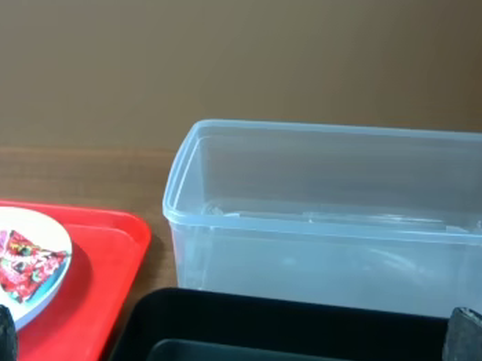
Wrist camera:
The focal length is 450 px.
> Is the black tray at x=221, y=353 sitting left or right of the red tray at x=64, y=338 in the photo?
right
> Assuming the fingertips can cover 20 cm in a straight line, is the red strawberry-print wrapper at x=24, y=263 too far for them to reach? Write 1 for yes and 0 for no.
1
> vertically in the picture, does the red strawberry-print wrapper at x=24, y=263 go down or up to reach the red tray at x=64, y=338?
down
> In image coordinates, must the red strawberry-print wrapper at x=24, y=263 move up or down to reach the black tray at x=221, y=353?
down
